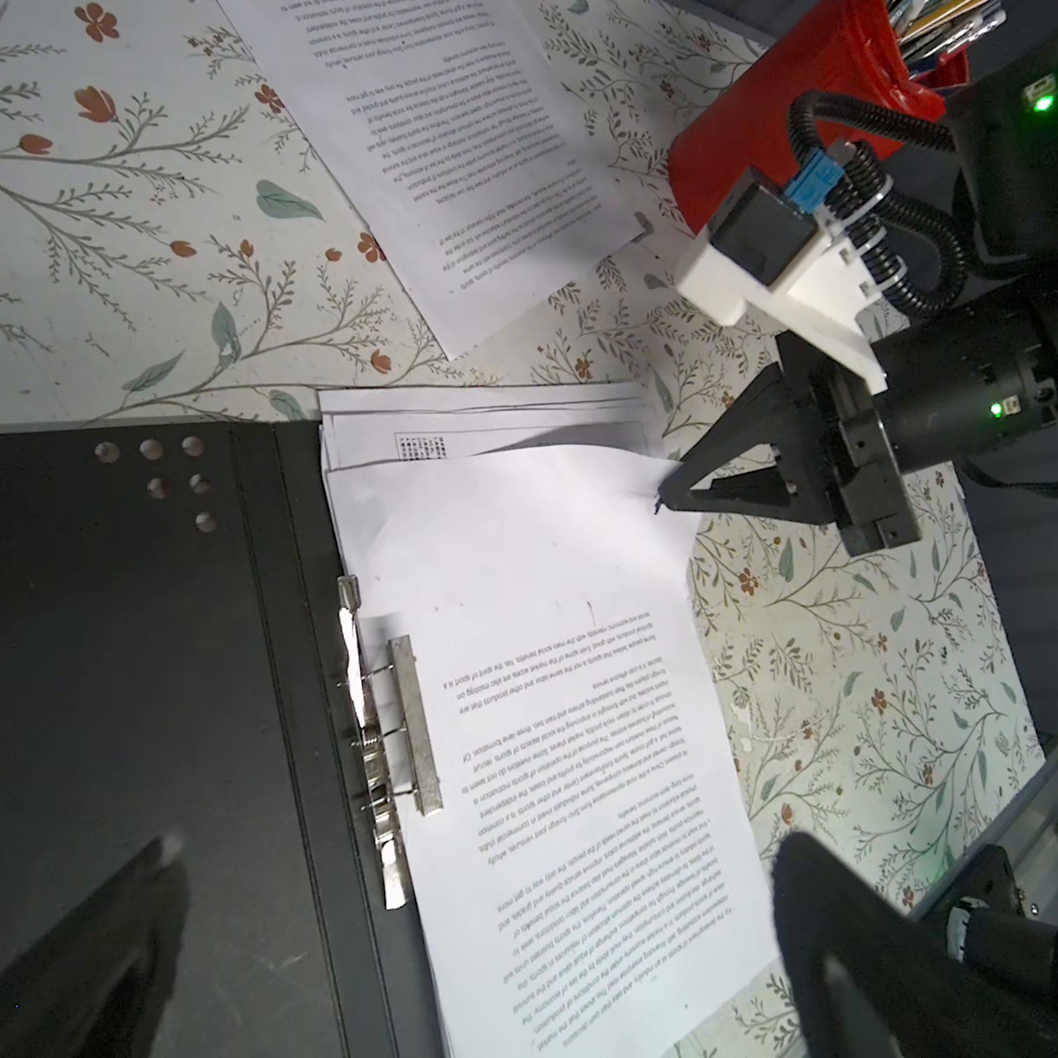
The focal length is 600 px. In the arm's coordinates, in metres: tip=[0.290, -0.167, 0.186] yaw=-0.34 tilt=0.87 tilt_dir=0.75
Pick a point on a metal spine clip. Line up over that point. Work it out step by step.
Metal spine clip: pixel (358, 681)
Where the gripper would land: (271, 777)
Offset right in the picture: about 0.033 m
Offset up in the picture: about 0.036 m
Picture right, in the arm's axes = (cos(yaw), sin(yaw)) = (cos(-0.34), sin(-0.34)) = (0.943, -0.333)
Picture up, in the arm's axes = (-sin(yaw), cos(yaw)) = (0.333, 0.943)
Move = offset right * picture right + offset up * picture up = 0.033 * (0.943, -0.333) + 0.036 * (0.333, 0.943) = (0.043, 0.023) m
Goal = tip + move = (0.290, -0.167) + (0.043, 0.023) = (0.333, -0.144) m
Length of the move = sqrt(0.043^2 + 0.023^2) = 0.049 m
Already lined up (within 0.02 m)? 0.049 >= 0.02, so no
